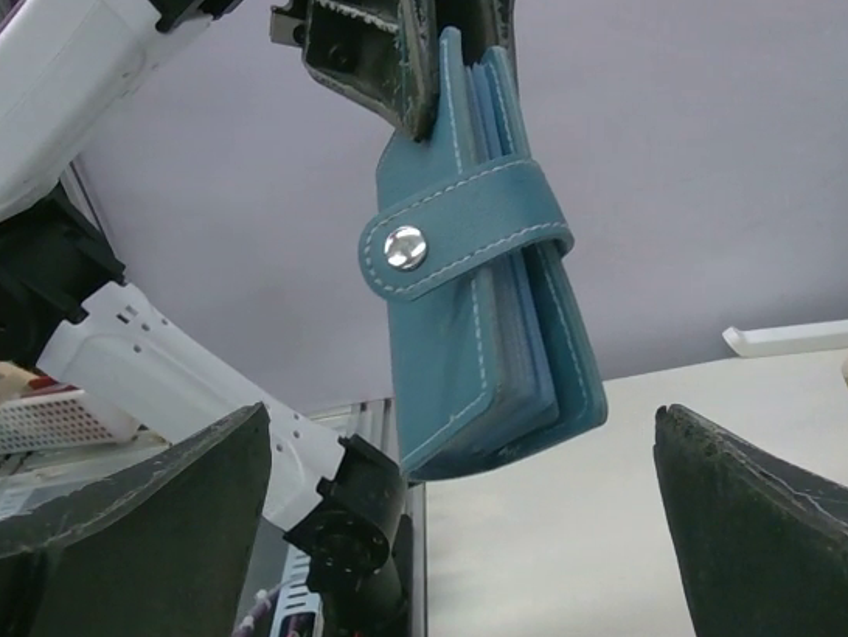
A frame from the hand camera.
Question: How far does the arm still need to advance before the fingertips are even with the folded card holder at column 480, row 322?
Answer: 0.010 m

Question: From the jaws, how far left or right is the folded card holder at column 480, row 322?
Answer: Right by 0.004 m

